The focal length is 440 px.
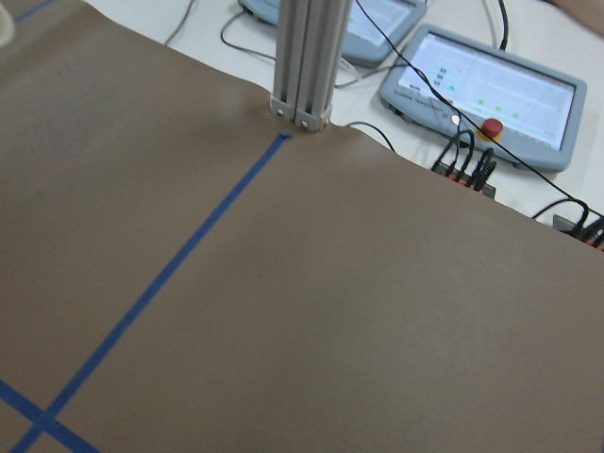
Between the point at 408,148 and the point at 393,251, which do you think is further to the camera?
the point at 408,148

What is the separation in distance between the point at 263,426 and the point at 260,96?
364 mm

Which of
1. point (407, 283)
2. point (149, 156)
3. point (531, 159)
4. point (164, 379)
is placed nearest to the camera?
point (164, 379)

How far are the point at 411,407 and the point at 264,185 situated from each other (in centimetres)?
25.1

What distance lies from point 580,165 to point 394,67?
32.3cm

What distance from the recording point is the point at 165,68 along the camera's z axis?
53.8 cm

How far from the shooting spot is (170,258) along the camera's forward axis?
403 mm

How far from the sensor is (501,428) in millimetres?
351

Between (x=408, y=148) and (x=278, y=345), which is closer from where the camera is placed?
(x=278, y=345)

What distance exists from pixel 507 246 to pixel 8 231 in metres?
0.48

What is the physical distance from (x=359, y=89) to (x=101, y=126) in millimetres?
398

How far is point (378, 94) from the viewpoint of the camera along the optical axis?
27.55 inches

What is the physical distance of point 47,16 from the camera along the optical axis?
0.57 m

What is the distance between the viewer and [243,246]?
417 millimetres

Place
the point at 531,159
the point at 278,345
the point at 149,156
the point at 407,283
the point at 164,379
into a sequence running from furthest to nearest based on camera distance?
1. the point at 531,159
2. the point at 149,156
3. the point at 407,283
4. the point at 278,345
5. the point at 164,379

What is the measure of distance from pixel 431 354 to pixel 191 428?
8.13 inches

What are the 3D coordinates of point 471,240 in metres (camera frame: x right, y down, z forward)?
(0.172, 0.015, 0.447)

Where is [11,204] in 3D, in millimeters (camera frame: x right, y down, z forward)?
(-279, -20, 416)

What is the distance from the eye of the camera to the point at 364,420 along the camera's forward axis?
1.131 feet

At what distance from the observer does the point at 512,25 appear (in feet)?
2.82

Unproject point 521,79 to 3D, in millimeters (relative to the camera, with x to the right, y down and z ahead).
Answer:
(357, -238, 713)

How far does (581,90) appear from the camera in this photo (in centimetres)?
70.6
